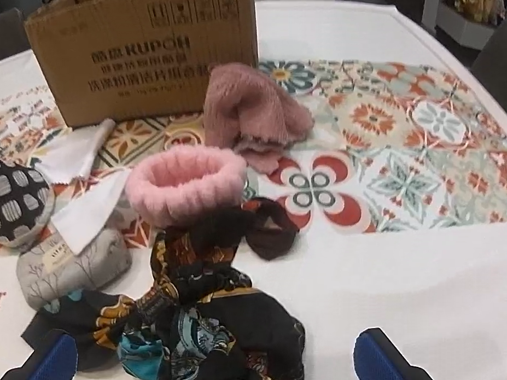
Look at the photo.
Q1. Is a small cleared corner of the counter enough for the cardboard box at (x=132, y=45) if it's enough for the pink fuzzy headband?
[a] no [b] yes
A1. [a] no

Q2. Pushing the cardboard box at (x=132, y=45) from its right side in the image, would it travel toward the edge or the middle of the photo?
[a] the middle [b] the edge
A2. [b] the edge

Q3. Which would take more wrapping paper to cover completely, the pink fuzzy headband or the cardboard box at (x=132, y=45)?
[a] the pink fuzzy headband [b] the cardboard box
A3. [b] the cardboard box

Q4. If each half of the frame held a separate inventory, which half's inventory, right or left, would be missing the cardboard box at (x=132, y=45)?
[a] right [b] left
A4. [a] right

